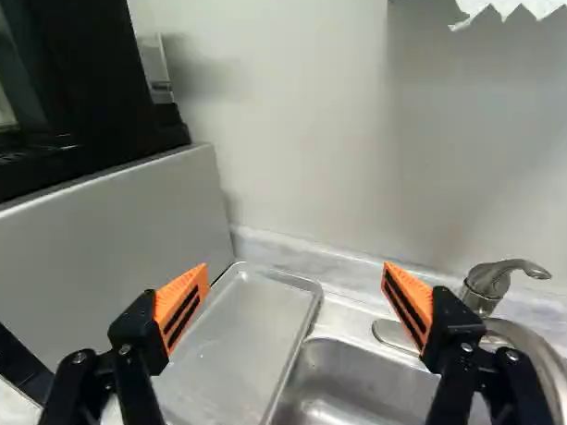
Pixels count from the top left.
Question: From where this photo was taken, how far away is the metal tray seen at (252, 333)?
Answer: Estimated at 42.1cm.

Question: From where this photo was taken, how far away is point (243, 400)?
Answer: Estimated at 32.4cm.

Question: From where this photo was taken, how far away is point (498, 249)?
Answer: Estimated at 36.6cm.

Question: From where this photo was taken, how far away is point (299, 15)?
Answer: Estimated at 33.6cm.

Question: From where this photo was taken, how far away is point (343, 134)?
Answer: Estimated at 38.8cm.

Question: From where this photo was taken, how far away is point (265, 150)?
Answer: Estimated at 46.4cm.

